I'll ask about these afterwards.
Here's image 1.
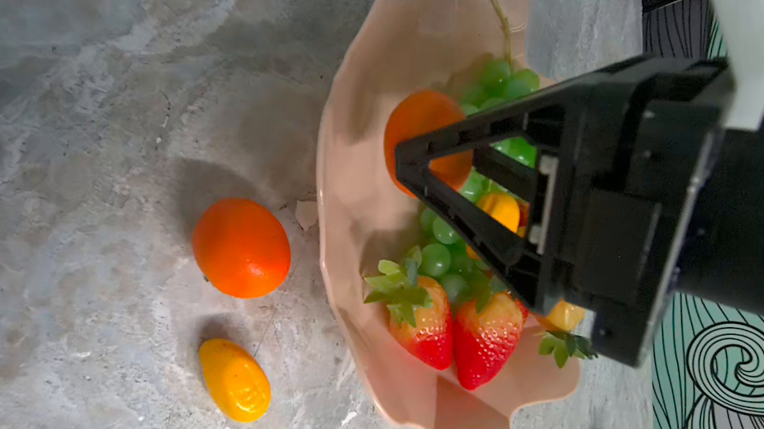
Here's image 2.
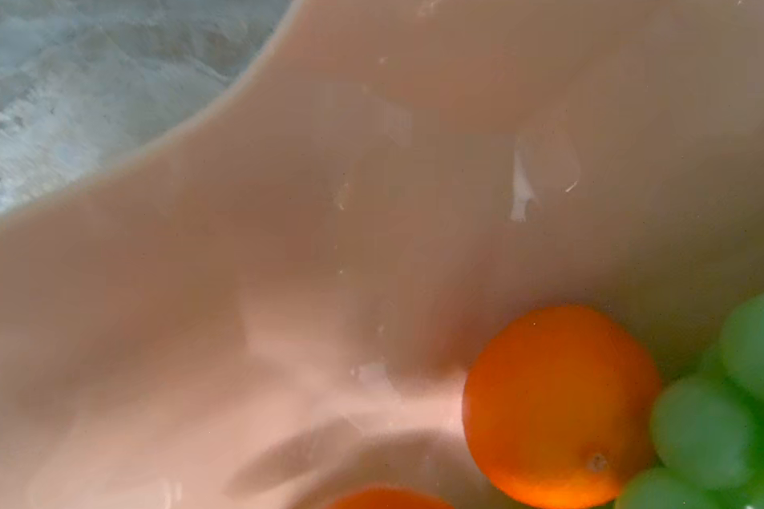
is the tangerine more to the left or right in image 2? right
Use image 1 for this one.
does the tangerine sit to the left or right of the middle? left
